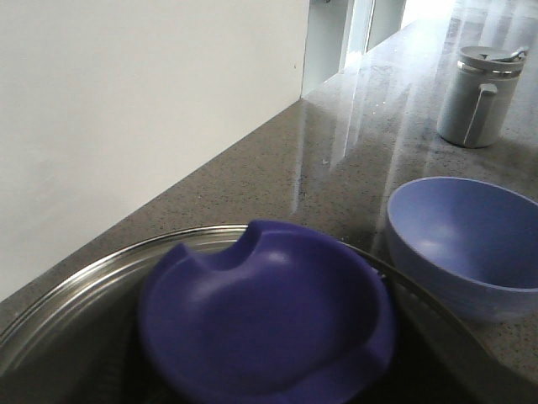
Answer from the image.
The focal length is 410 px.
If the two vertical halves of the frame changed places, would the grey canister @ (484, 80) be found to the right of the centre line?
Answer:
No.
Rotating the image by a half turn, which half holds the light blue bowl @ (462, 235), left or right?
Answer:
Left.
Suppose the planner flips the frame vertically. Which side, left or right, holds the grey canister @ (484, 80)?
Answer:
Right.
